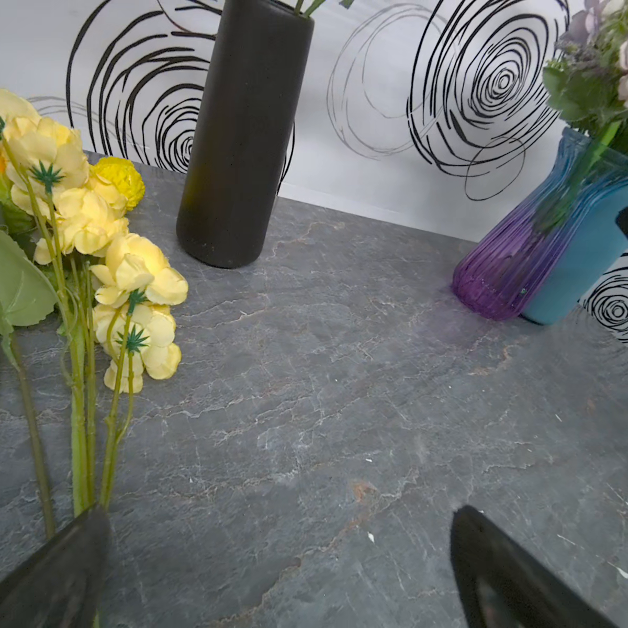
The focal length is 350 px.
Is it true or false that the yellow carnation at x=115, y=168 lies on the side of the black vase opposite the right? true
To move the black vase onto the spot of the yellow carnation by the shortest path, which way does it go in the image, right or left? left
